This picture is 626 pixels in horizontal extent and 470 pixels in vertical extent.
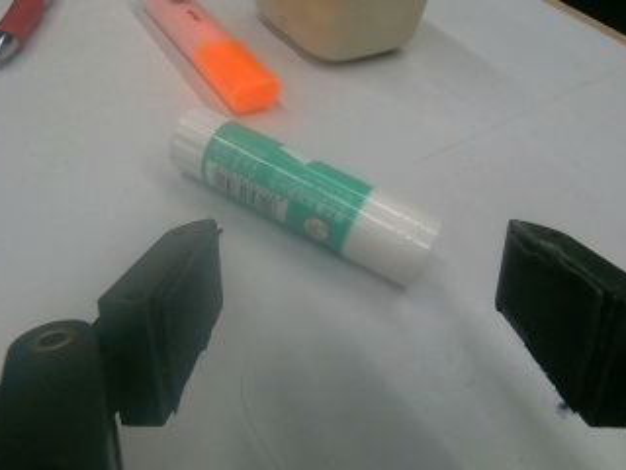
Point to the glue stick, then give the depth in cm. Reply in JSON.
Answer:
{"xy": [304, 194], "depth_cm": 13.8}

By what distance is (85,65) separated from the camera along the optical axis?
0.200m

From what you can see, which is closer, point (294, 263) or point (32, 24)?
point (294, 263)

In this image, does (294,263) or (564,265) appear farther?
(294,263)

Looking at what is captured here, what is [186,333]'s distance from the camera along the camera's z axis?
78mm

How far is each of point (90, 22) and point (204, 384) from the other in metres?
0.205

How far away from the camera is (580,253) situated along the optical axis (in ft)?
0.257

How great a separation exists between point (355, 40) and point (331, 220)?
0.436ft

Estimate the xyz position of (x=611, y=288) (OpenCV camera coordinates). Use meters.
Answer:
(0.048, 0.009, 0.066)

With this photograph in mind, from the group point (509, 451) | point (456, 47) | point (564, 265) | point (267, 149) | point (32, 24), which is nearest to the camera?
point (564, 265)

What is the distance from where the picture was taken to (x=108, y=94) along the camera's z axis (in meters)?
0.189

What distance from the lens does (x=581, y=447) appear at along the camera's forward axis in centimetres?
12.2

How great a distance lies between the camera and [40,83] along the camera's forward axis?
0.186 m

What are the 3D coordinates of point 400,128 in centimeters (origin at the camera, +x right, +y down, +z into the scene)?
(4.3, -5.3, 21.1)

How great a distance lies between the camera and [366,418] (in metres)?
0.118

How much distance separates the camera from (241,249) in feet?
0.484

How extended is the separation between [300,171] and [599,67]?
29.1cm
